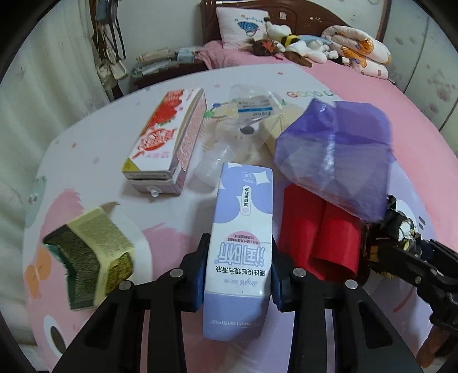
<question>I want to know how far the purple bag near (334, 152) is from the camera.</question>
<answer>3.8 inches.</answer>
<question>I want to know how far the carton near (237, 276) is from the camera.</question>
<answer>3.3 inches.</answer>
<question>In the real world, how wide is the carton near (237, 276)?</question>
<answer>Around 1.3 inches across.</answer>
